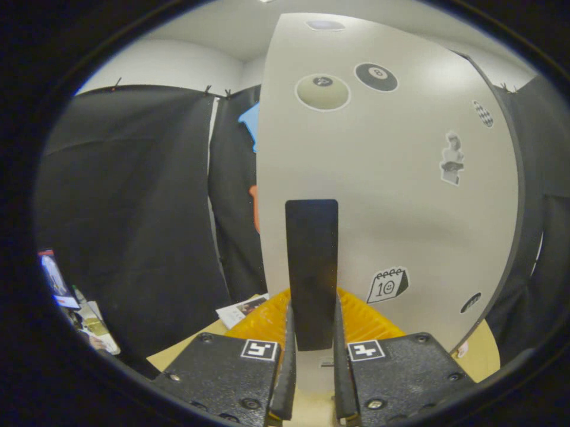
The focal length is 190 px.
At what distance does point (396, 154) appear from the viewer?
0.15m

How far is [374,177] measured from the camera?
0.15m

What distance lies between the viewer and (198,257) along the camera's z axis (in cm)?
101.0

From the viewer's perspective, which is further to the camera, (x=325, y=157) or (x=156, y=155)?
(x=156, y=155)

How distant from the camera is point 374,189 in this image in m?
0.15

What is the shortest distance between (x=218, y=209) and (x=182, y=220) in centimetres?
22.2

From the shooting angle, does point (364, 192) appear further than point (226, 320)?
No

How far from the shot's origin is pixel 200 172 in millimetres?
1040

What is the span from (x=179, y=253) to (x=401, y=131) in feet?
3.63

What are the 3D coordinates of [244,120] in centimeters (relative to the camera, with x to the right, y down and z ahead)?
(-25.9, -62.7, 101.0)

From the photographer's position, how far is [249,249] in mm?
1004

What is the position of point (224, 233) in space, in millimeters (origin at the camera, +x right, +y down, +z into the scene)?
(-346, 125, 1070)

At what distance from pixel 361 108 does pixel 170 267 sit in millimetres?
1120

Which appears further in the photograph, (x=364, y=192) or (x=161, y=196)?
(x=161, y=196)

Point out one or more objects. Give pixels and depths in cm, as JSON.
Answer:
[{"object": "dark upright door handle", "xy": [312, 267], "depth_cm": 13.0}]

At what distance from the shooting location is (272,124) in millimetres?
155

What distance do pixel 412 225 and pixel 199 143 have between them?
3.932 feet

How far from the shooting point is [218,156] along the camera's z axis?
1074mm
